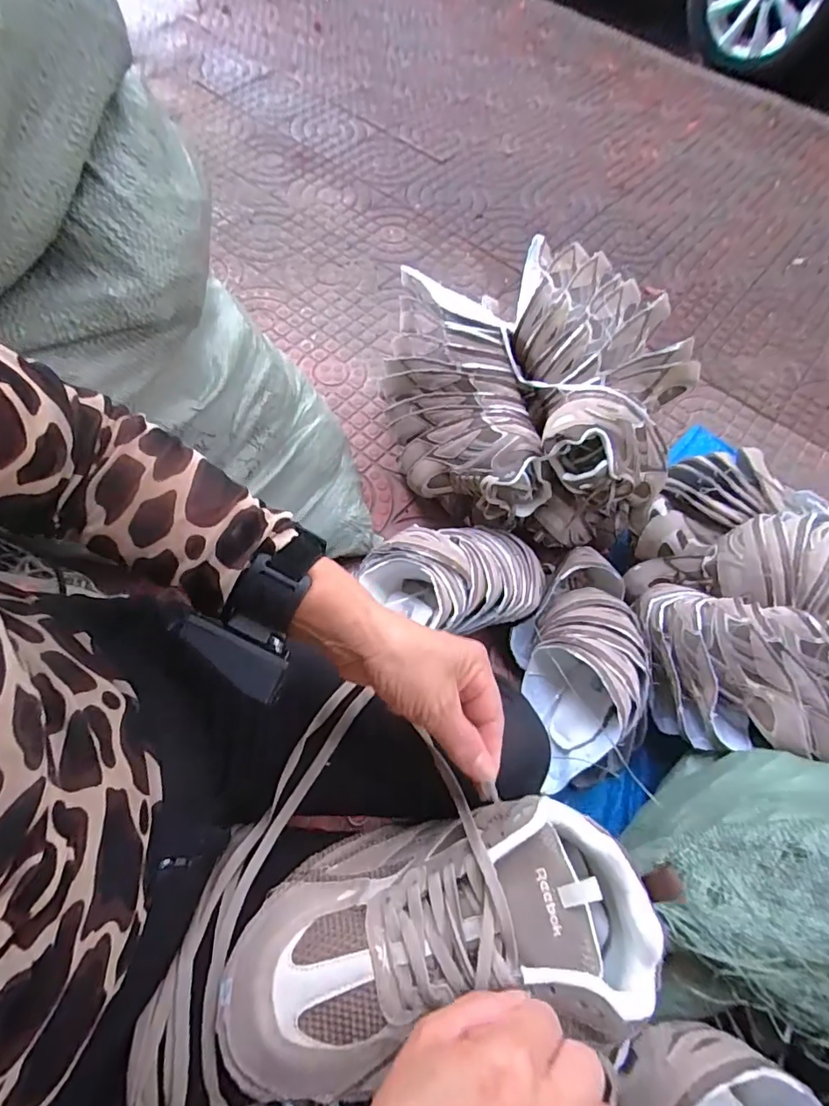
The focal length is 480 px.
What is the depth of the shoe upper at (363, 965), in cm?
30.0
